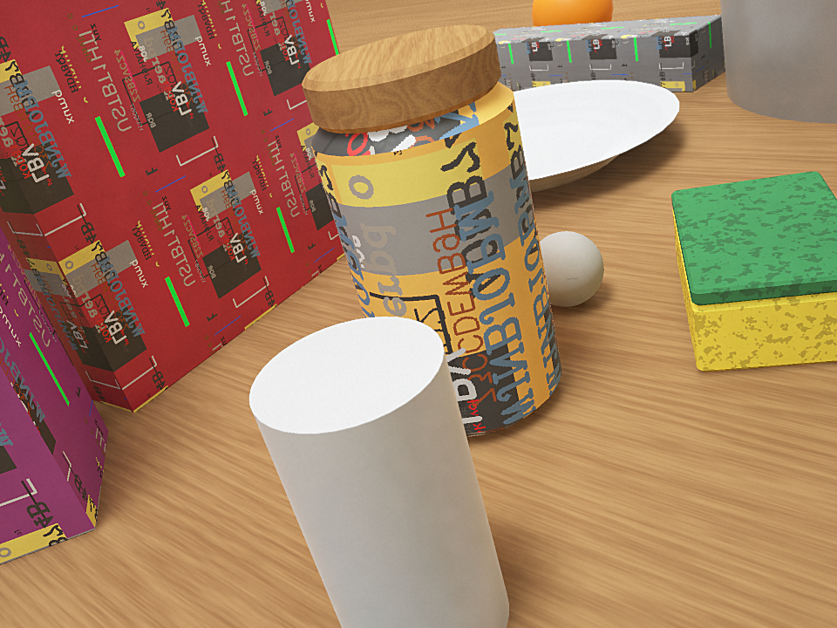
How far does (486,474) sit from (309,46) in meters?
0.246

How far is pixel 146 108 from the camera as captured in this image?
1.066 ft

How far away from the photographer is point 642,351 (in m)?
0.290

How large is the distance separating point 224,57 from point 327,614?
249 mm

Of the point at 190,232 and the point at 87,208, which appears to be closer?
the point at 87,208

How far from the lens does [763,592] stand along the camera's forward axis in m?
0.191

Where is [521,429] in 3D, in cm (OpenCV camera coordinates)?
(3.5, 3.9, 26.7)

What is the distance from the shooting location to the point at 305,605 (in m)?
0.222

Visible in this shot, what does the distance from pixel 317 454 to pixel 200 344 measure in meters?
0.220

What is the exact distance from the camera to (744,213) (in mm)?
293

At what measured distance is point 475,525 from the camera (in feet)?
0.594

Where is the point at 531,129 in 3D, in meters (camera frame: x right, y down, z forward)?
(0.077, -0.126, 0.537)

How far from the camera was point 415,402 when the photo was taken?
15.7 centimetres

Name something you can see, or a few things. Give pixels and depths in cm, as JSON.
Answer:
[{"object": "cylinder", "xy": [382, 475], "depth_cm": 15.9}, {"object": "box", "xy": [614, 53], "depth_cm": 56.6}]

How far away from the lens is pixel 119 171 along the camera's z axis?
1.045 ft

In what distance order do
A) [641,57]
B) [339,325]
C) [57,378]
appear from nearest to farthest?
1. [339,325]
2. [57,378]
3. [641,57]

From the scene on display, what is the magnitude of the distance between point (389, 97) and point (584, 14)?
0.536 metres

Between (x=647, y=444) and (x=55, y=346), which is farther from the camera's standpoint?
(x=55, y=346)
